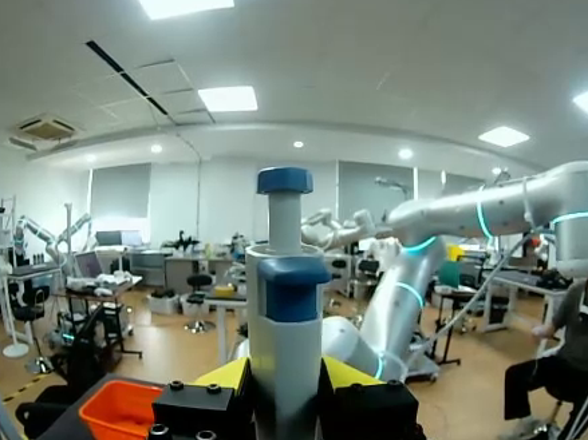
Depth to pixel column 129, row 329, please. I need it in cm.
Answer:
255.4 cm.
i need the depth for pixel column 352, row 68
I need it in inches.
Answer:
91.0 in.
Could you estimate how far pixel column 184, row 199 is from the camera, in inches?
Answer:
194.2 in.
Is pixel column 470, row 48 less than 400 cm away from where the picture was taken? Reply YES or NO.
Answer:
YES.
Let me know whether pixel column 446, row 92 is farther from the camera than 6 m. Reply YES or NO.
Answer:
NO.
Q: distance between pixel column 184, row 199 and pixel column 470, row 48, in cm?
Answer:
483.6 cm.
